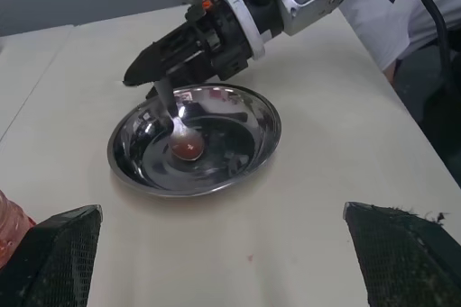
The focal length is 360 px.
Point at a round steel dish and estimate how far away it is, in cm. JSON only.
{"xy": [237, 122], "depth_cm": 30.8}
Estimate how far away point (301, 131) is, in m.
0.302
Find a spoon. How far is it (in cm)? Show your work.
Pixel: (186, 141)
Edges: (164, 77), (192, 160)
Span in the image = sqrt((192 - 164)**2 + (160 - 77)**2) = 88 px
Real span ~ 7.3 cm
Distance = focal length * real span / span in the image = 360 * 7.3 / 88 = 29.9 cm
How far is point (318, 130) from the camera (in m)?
0.299
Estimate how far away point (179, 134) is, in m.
0.302
